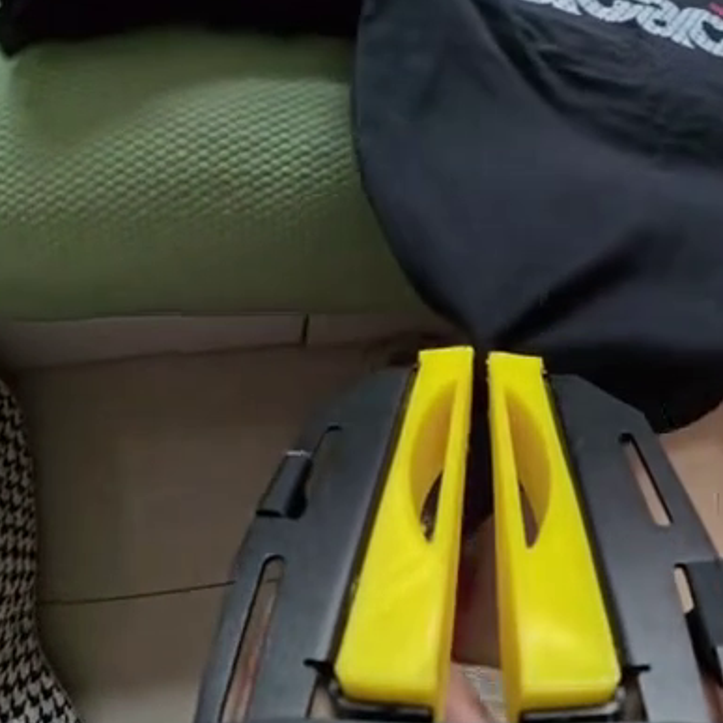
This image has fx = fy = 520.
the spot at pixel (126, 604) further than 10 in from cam Yes.
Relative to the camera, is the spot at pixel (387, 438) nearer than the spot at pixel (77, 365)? Yes.
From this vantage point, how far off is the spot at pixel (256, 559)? 3.1 in.
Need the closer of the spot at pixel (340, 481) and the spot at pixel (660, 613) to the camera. The spot at pixel (660, 613).
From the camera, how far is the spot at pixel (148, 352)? 29.6 in.
